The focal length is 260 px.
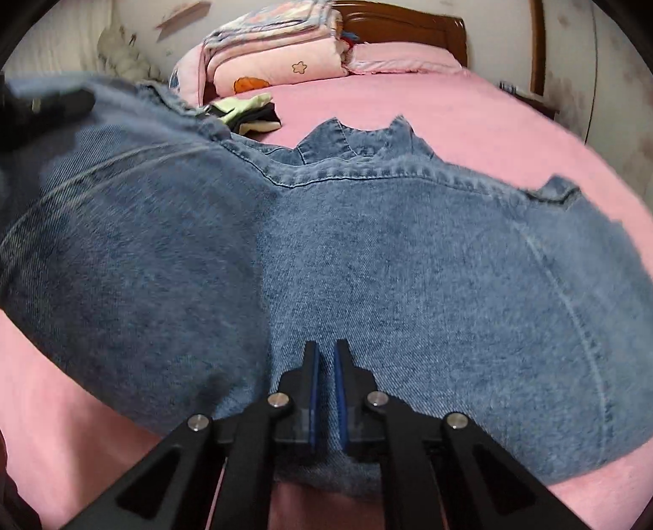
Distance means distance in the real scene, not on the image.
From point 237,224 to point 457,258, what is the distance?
0.13 meters

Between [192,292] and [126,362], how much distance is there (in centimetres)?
4.3

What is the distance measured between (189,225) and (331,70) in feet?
3.70

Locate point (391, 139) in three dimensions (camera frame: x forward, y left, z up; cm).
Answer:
(25.6, -7.1, 13.8)

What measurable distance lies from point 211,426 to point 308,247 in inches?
4.30

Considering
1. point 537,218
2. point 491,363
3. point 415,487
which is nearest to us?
point 415,487

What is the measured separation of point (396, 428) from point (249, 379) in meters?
0.07

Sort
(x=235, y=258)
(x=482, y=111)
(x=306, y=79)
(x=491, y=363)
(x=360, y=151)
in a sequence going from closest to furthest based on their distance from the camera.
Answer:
(x=491, y=363)
(x=235, y=258)
(x=360, y=151)
(x=482, y=111)
(x=306, y=79)

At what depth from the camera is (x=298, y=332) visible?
0.12 metres

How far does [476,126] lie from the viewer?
1.152ft

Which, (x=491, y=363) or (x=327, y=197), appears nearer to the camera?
(x=491, y=363)

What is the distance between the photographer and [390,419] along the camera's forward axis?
6.4 cm

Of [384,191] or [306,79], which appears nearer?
[384,191]

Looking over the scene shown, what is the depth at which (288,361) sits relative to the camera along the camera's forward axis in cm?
11.1

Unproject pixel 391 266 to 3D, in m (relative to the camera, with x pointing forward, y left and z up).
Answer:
(0.139, -0.035, 0.000)

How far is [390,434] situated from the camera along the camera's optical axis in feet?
0.19

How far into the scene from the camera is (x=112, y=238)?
7.7 centimetres

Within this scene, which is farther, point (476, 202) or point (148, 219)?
point (476, 202)

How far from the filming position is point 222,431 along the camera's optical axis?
0.06 m

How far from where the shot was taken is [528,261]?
0.13 m

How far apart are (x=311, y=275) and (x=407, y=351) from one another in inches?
2.49

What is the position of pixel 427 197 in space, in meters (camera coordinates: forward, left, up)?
(0.172, -0.072, 0.049)

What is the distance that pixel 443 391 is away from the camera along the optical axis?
93 mm
